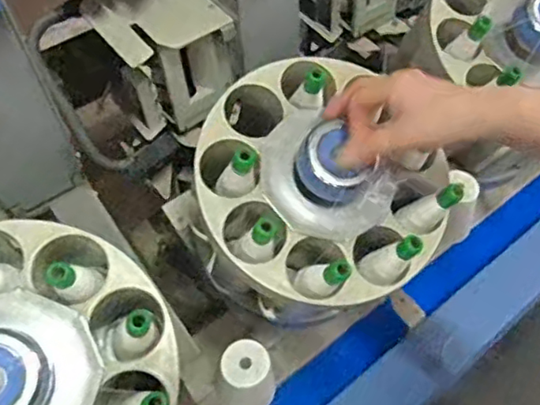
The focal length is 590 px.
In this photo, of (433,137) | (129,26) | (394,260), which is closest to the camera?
(433,137)

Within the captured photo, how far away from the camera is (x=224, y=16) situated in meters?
0.713

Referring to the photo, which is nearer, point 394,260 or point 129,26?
point 394,260

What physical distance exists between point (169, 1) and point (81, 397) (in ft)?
1.541

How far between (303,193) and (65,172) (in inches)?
12.01

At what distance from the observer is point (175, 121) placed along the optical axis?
2.668 feet

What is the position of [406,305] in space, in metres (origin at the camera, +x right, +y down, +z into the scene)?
(0.243, 0.179, 1.026)

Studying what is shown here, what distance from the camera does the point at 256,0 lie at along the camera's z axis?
2.256ft

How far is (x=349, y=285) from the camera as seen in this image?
0.540m

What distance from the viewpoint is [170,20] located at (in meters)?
0.713

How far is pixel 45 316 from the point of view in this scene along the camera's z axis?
483mm

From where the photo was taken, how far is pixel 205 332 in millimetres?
1076

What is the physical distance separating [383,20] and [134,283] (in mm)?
636

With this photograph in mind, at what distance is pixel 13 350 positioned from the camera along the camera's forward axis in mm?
434

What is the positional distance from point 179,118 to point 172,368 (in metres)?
0.408

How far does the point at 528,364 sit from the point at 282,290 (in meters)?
1.102

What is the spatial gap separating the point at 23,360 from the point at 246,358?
21.3 centimetres

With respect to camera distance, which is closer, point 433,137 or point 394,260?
point 433,137

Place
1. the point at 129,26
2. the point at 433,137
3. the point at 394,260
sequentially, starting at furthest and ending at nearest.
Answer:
the point at 129,26 → the point at 394,260 → the point at 433,137

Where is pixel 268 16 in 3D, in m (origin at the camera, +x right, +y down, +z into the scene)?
(0.000, -0.224, 0.701)

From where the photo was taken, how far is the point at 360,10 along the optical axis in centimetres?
89.6

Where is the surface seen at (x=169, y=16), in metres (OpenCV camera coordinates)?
(-0.118, -0.224, 0.715)
